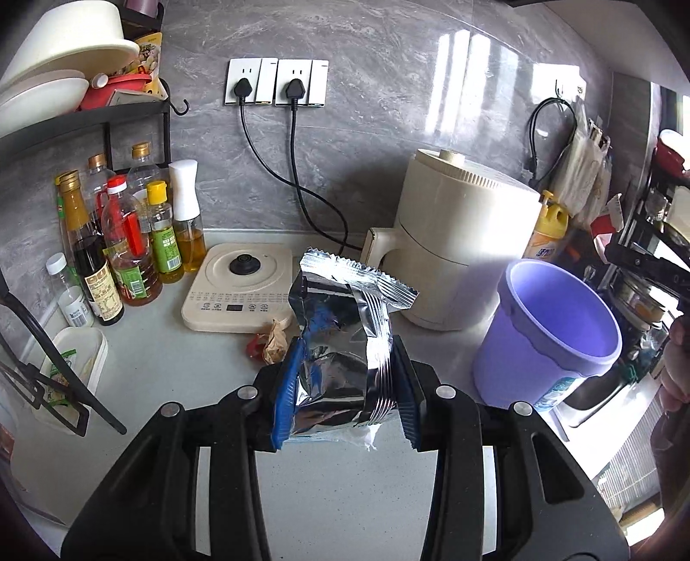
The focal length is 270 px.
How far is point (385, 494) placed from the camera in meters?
0.201

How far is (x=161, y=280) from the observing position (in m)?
0.404

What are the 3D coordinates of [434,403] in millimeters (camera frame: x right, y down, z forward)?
(27, 38, 71)

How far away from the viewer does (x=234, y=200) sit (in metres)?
0.468

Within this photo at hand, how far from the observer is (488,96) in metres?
0.394

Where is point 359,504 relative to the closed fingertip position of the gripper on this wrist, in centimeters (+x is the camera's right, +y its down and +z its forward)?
(1.5, 19.1, 6.0)

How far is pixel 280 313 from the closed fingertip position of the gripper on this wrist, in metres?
0.252

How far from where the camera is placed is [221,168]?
42.7cm

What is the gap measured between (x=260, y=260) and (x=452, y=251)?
0.326 meters

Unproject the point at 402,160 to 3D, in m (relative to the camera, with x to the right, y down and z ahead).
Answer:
(0.112, -0.224, 0.470)

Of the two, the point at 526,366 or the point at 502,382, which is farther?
the point at 502,382

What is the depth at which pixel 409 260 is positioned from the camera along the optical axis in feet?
1.262

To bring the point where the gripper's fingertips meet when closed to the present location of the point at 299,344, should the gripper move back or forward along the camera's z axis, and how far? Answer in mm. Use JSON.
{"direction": "back", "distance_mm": 21}

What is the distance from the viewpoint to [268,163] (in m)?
0.439

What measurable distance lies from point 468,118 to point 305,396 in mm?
559

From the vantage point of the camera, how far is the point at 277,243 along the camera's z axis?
0.519 m

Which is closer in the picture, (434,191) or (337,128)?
(434,191)

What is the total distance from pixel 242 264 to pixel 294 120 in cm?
26.2

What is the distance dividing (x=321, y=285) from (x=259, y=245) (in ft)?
1.357

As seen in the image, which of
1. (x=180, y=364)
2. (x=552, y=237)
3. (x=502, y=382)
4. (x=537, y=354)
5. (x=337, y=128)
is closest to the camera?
(x=537, y=354)

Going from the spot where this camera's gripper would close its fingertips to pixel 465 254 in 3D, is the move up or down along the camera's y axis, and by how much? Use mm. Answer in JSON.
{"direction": "up", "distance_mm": 64}

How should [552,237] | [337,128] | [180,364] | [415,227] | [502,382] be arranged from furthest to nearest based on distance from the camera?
[552,237] → [337,128] → [415,227] → [180,364] → [502,382]

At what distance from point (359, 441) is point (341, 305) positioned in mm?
170

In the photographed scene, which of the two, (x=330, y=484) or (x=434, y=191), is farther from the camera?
(x=434, y=191)

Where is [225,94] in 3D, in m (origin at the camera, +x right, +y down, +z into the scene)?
(-0.205, -0.316, 0.346)

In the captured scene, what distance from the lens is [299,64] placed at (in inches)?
13.13

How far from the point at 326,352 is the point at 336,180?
427 mm
